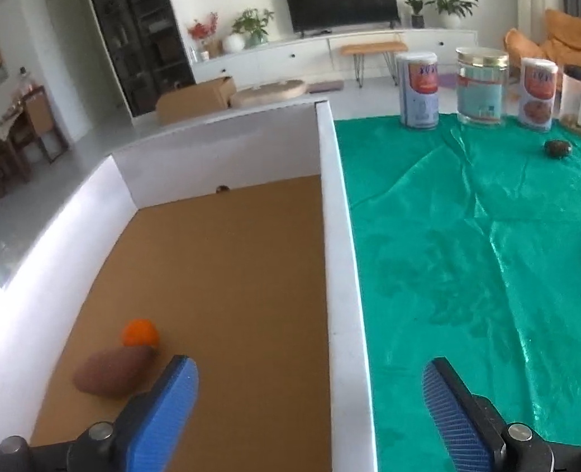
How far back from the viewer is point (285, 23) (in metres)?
2.513

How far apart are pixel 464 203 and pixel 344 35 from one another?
2.556 metres

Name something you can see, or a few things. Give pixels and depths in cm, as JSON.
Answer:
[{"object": "sweet potato", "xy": [114, 371], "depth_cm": 23.4}, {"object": "white-walled box", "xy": [332, 257], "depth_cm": 17.5}, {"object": "small orange", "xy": [141, 332], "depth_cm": 26.5}]

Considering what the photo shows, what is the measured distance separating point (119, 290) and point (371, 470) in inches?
12.84

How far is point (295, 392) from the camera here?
0.217 m

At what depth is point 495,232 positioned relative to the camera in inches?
11.85

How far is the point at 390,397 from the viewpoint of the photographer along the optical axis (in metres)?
0.206

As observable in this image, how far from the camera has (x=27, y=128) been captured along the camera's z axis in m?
2.901

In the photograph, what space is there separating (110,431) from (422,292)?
25.3cm

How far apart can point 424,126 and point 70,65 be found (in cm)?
450.2

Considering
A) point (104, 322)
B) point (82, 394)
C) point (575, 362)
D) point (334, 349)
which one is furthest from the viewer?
point (104, 322)

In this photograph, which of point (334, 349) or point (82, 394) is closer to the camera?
point (334, 349)

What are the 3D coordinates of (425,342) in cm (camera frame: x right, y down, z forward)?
(9.9, 7.7, 23.1)

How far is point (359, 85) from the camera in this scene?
2.429m

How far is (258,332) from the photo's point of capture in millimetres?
264

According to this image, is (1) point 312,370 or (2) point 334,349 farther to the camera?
(1) point 312,370

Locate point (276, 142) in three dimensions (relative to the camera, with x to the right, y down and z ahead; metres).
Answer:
(-0.017, -0.111, 0.401)

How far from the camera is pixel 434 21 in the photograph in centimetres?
223.4
